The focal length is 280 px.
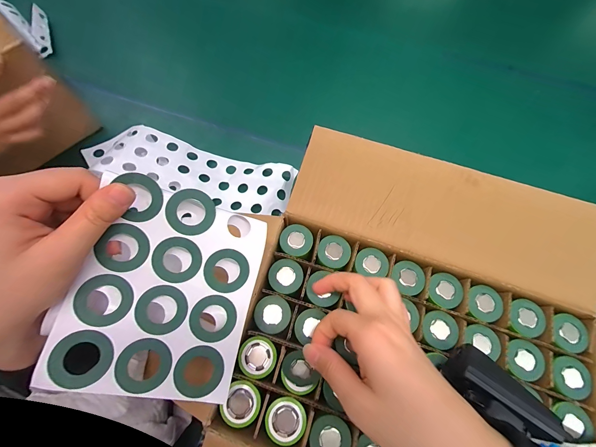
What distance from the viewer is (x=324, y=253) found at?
27.0 cm

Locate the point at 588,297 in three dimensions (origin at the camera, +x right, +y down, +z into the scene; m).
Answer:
(0.258, 0.066, 0.247)

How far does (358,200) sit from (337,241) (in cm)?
4.6

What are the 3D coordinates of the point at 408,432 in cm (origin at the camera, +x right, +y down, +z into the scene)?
(6.0, 11.3, 15.0)

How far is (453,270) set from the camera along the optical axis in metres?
0.26

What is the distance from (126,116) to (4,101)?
164 millimetres

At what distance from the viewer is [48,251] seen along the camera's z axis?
153 millimetres

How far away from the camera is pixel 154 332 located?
0.595ft

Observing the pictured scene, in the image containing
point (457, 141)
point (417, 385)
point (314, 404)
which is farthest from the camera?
point (457, 141)

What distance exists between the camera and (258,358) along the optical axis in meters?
0.24

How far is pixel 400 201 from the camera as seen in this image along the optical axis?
269 mm

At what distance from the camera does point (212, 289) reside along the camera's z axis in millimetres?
198

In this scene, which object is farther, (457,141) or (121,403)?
(457,141)

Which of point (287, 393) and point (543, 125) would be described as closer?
point (287, 393)

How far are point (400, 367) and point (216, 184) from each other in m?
0.38

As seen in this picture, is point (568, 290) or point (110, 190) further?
point (568, 290)

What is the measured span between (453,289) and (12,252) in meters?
0.32

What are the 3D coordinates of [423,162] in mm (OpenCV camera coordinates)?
(121, -59, 268)

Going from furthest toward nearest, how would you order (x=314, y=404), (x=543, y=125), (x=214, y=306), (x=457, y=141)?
(x=457, y=141) → (x=543, y=125) → (x=314, y=404) → (x=214, y=306)

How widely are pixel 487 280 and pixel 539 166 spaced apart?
0.48 metres

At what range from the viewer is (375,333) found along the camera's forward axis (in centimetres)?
17.5

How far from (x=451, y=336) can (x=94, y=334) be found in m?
0.27

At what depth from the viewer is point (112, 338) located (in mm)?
172
